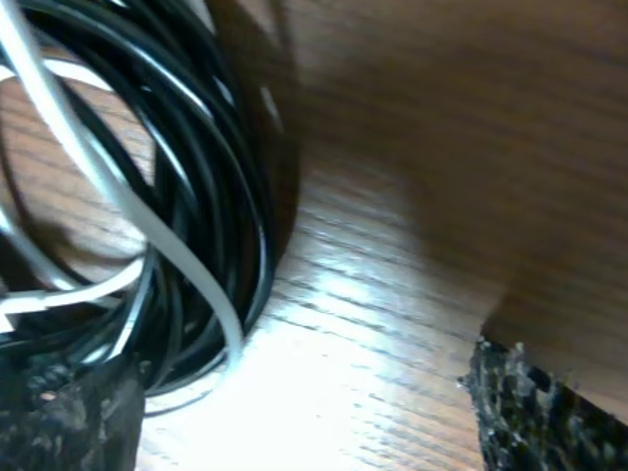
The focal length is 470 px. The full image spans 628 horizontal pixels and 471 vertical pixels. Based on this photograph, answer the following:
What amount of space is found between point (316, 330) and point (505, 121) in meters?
0.055

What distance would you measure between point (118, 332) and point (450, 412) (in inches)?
2.80

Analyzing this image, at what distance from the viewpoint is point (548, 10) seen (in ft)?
0.234

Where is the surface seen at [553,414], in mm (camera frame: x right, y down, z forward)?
(38, 28, 74)

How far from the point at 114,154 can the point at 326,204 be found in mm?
40

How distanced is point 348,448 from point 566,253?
66 mm

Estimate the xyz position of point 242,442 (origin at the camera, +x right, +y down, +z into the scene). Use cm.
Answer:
(-1.8, 5.2, 11.7)

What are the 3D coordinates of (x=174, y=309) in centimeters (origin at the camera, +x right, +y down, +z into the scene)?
(-2.7, 1.4, 8.9)

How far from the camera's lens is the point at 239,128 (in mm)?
77

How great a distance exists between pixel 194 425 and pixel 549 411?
83 millimetres

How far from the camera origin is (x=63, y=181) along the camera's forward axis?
99 mm

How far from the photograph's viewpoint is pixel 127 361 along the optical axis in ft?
0.304

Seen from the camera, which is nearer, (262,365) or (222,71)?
(222,71)

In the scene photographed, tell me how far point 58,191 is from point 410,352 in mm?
83

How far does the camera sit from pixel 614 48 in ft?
0.235

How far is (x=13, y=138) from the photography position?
97 millimetres

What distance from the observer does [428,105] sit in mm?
80

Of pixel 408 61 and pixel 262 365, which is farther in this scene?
pixel 262 365

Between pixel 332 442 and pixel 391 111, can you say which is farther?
pixel 332 442

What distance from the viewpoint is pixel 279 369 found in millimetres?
106

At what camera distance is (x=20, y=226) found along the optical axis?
0.105 metres
